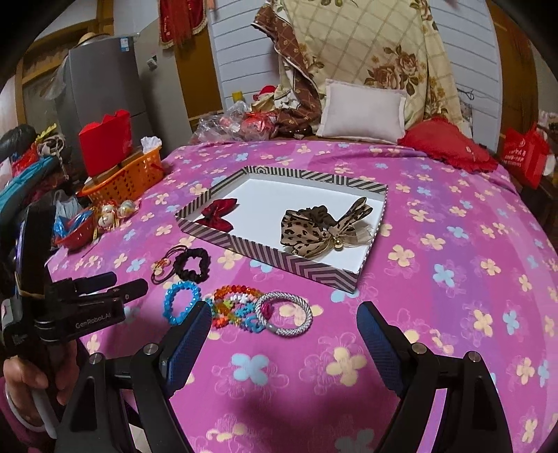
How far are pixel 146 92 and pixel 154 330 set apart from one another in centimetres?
204.7

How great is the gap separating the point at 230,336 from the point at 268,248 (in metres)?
0.113

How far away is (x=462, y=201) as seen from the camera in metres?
0.352

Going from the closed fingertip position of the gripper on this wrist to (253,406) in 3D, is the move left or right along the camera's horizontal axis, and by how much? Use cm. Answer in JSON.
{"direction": "left", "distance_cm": 2.6}

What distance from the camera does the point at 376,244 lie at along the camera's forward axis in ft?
0.965

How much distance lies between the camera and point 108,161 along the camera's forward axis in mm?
470

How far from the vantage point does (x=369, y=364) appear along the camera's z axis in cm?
17.3

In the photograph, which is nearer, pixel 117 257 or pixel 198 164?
pixel 117 257

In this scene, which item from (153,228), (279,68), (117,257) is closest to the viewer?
(117,257)

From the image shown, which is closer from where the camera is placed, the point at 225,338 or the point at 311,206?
the point at 225,338

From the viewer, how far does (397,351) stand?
0.070 metres

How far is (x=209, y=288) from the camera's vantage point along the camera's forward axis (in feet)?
0.893

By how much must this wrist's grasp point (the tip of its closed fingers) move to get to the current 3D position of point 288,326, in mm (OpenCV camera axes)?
(7, 48, 90)

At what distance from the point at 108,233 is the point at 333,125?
97.3 cm

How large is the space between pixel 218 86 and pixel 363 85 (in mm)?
914

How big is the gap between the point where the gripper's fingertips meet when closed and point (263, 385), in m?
0.105

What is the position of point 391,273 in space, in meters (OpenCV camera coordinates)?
(0.144, 0.033, 0.252)

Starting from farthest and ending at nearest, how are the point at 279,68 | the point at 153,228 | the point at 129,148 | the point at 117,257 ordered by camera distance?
the point at 279,68 → the point at 129,148 → the point at 153,228 → the point at 117,257

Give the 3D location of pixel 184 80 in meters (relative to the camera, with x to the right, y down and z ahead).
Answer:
(-0.702, -1.219, 1.099)

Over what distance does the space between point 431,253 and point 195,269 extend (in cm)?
35.5

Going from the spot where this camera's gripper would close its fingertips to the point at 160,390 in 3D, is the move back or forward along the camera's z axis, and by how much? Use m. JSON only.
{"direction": "back", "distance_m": 0.078}

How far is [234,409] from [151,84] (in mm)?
2133

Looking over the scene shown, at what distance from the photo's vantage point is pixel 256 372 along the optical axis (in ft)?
0.604

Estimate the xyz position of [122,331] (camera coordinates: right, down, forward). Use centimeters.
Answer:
(-22.3, 11.8, 22.6)

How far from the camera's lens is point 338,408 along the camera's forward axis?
0.146m

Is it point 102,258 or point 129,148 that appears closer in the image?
point 102,258

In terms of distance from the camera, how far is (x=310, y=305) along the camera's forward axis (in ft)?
0.775
